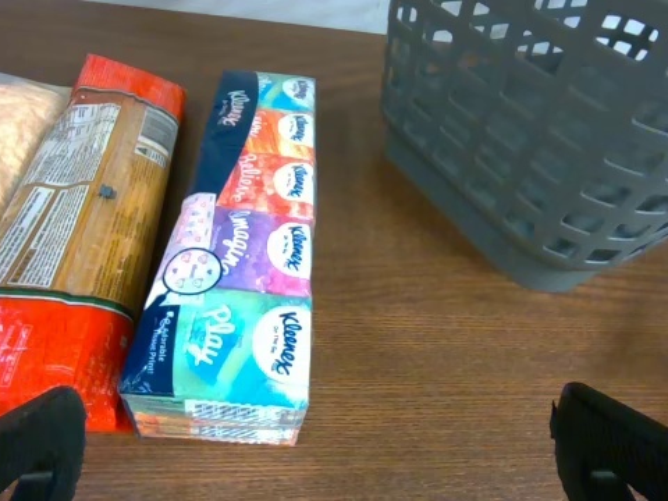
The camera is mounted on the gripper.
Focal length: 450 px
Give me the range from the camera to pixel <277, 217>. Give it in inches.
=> About 9.5 inches from the camera.
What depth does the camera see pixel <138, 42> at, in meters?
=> About 0.467 meters.
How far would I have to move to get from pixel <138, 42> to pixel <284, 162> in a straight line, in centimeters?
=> Roughly 30.4 centimeters.
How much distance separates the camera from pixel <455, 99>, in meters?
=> Around 0.271 meters.
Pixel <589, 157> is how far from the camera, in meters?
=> Roughly 0.219 meters.
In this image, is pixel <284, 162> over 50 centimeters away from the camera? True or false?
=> false
